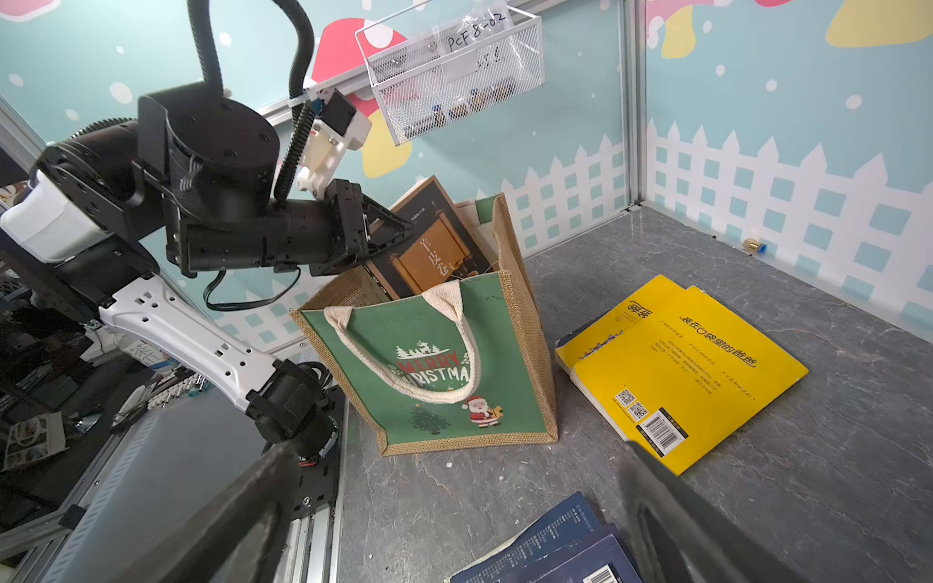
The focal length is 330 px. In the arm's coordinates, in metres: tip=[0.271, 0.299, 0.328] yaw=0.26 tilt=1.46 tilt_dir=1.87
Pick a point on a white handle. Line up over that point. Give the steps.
White handle: pixel (442, 296)
Where the gripper would land: below the image
Gap right in the image: about -0.040 m
Gap up in the image: about 0.192 m
Image right, in the arm's axes = (cos(yaw), sin(yaw)) = (cos(0.26), sin(0.26)) = (0.966, 0.257)
Image up, in the arm's axes = (-sin(yaw), cos(yaw)) = (-0.257, 0.966)
Move = gap right * image right + gap up * image up = -0.040 * (0.966, 0.257) + 0.192 * (-0.257, 0.966) = (-0.088, 0.175) m
Target = tip + move = (0.271, 0.299) + (-0.088, 0.175) = (0.183, 0.474) m
Distance to move = sqrt((-0.088)^2 + 0.175^2) = 0.196 m
Lined up before the move (within 0.02 m)? 0.196 >= 0.02, so no
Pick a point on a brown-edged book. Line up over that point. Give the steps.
Brown-edged book: pixel (442, 256)
Where the gripper would land: below the image
Gap right in the image: about -0.052 m
Gap up in the image: about 0.294 m
Image right, in the arm's axes = (cos(yaw), sin(yaw)) = (cos(0.26), sin(0.26)) = (0.966, 0.257)
Image up, in the arm's axes = (-sin(yaw), cos(yaw)) = (-0.257, 0.966)
Move = gap right * image right + gap up * image up = -0.052 * (0.966, 0.257) + 0.294 * (-0.257, 0.966) = (-0.126, 0.271) m
Target = tip + move = (0.271, 0.299) + (-0.126, 0.271) = (0.145, 0.570) m
Distance to move = sqrt((-0.126)^2 + 0.271^2) = 0.299 m
Lined up before the move (within 0.02 m)? 0.299 >= 0.02, so no
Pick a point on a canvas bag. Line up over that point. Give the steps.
Canvas bag: pixel (429, 353)
Where the gripper would land: below the image
Gap right in the image: about -0.080 m
Gap up in the image: about 0.204 m
Image right, in the arm's axes = (cos(yaw), sin(yaw)) = (cos(0.26), sin(0.26)) = (0.966, 0.257)
Image up, in the arm's axes = (-sin(yaw), cos(yaw)) = (-0.257, 0.966)
Move = gap right * image right + gap up * image up = -0.080 * (0.966, 0.257) + 0.204 * (-0.257, 0.966) = (-0.130, 0.177) m
Target = tip + move = (0.271, 0.299) + (-0.130, 0.177) = (0.141, 0.476) m
Distance to move = sqrt((-0.130)^2 + 0.177^2) = 0.220 m
Lined up before the move (within 0.02 m)? 0.220 >= 0.02, so no
